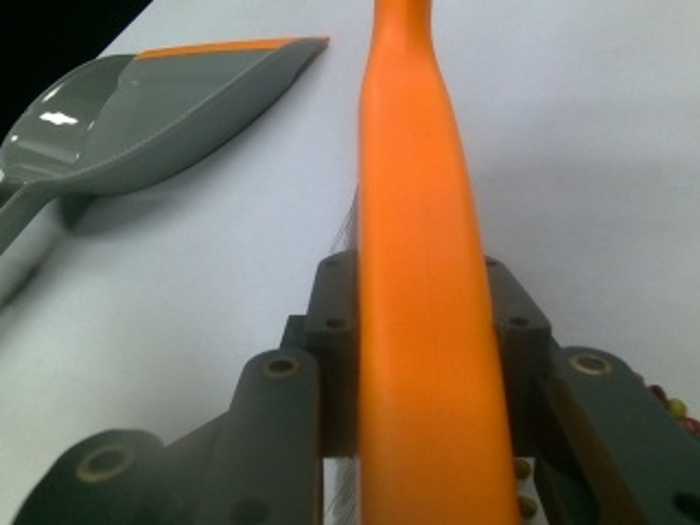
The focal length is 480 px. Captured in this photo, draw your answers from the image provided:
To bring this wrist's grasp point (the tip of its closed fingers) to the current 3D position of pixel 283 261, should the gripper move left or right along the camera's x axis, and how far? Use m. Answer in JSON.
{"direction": "left", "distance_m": 0.038}

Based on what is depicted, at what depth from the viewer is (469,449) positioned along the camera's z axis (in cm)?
6.4

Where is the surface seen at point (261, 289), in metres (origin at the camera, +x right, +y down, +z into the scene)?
(-0.033, 0.010, 0.178)

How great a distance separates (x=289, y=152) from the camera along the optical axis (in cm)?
22.1

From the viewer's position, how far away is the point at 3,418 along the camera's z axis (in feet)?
0.645

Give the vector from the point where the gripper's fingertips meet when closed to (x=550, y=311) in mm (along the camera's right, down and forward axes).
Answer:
(43, 7, 18)

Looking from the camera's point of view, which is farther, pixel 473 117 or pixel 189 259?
pixel 189 259

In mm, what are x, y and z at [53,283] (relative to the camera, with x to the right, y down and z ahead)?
(-146, 10, 238)

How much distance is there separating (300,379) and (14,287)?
248 mm

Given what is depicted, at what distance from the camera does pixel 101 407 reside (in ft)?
0.583

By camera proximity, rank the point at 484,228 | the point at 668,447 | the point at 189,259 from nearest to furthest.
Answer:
the point at 668,447, the point at 484,228, the point at 189,259

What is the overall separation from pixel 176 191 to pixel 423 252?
0.632 feet

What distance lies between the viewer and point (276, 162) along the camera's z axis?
221mm

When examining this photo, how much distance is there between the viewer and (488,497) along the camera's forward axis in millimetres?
61

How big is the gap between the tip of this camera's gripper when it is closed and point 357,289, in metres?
0.024

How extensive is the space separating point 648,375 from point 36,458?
20.3 cm

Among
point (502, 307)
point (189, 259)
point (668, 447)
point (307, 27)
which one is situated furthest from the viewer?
point (307, 27)

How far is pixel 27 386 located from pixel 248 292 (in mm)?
108

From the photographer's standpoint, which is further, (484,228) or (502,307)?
(484,228)

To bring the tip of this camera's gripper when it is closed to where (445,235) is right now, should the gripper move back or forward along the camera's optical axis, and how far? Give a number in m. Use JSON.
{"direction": "back", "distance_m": 0.031}

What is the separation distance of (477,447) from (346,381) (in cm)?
2.4

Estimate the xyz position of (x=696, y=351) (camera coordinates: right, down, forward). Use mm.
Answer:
(83, 21, 110)

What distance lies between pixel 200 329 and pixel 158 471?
0.126 metres

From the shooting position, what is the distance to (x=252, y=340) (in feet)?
0.546

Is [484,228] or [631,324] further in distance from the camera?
[484,228]

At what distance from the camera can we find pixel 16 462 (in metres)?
0.180

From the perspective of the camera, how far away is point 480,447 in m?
0.064
